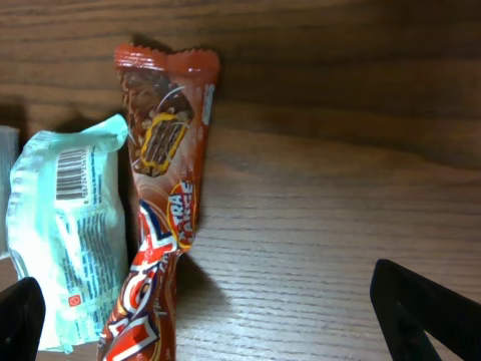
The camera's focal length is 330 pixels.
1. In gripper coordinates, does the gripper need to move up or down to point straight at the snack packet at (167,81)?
The gripper should go up.
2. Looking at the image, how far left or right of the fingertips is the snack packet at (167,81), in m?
Should be 0.014 metres left.
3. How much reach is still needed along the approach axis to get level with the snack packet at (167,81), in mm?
About 82 millimetres along the axis.
